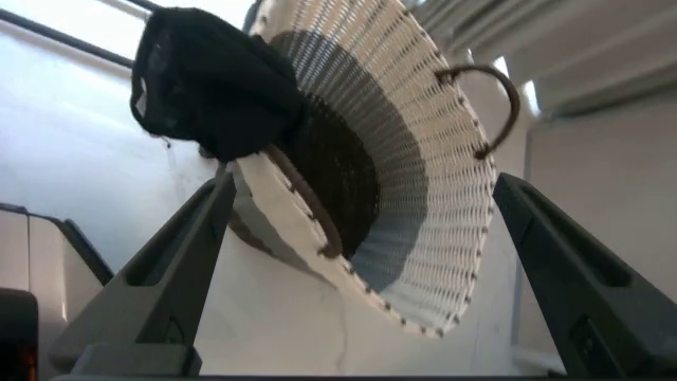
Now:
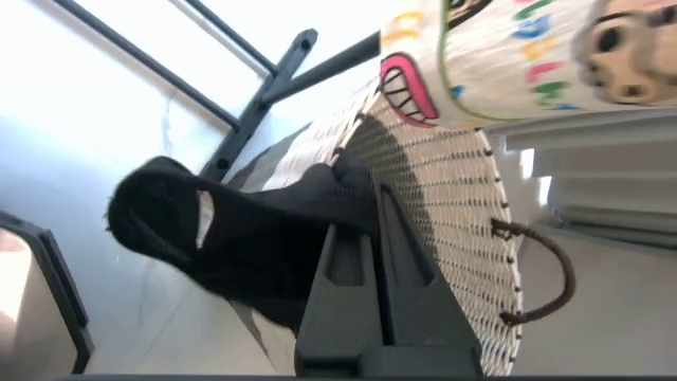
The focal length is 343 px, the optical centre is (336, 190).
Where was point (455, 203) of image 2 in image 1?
[407, 87]
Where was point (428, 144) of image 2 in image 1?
[367, 43]
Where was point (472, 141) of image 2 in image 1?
[395, 20]
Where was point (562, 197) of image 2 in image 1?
[551, 96]
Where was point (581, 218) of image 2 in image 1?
[576, 111]
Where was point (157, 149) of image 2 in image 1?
hidden
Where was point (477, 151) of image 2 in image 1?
[402, 28]
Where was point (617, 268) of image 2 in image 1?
[623, 143]
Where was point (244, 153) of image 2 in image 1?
hidden
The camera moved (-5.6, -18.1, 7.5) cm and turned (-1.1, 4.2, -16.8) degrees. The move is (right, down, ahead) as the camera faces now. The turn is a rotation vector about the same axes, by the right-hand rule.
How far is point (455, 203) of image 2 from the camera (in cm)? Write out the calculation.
Match in image 1: (407, 87)
Lens distortion: small
With the camera's turn undone = (407, 87) rotated by (1.1, -4.2, 16.8) degrees = (409, 103)
Shift in y = 103 - 203 = -100 px
Pixels from centre = 103 - 190 = -87 px
Depth = (focal length * move down - pixels from centre * move ahead) / shift = (343 * (-18.1) - (-87) * 7.5) / (-100) = (-6208.3 - (-652.5)) / (-100) = -5555.8 / (-100) = 55.6 cm
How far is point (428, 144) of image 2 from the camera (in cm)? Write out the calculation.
Match in image 1: (367, 43)
Lens distortion: small
With the camera's turn undone = (367, 43) rotated by (1.1, -4.2, 16.8) degrees = (384, 48)
Shift in y = 48 - 144 = -96 px
Pixels from centre = 48 - 190 = -142 px
Depth = (focal length * move down - pixels from centre * move ahead) / shift = (343 * (-18.1) - (-142) * 7.5) / (-96) = (-6208.3 - (-1065)) / (-96) = -5143.3 / (-96) = 53.6 cm
